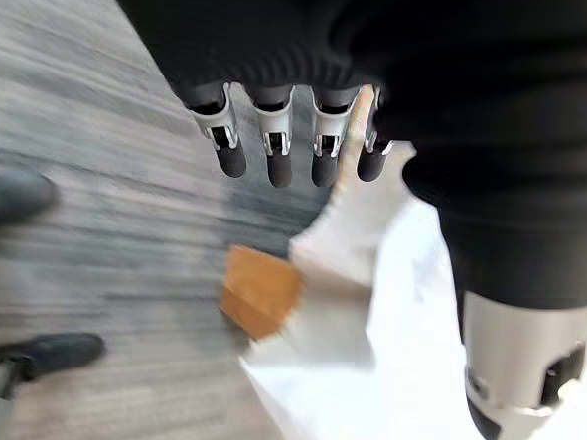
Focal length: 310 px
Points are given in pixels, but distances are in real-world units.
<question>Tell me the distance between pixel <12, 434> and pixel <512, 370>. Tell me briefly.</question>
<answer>About 0.722m apart.</answer>
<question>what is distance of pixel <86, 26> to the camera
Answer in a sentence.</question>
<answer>Its depth is about 0.482m.</answer>
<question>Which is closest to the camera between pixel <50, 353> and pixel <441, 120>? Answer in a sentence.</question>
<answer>It looks like pixel <441, 120> is nearer.</answer>
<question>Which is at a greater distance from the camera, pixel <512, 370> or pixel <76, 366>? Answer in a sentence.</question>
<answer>Pixel <76, 366> lies farther out.</answer>
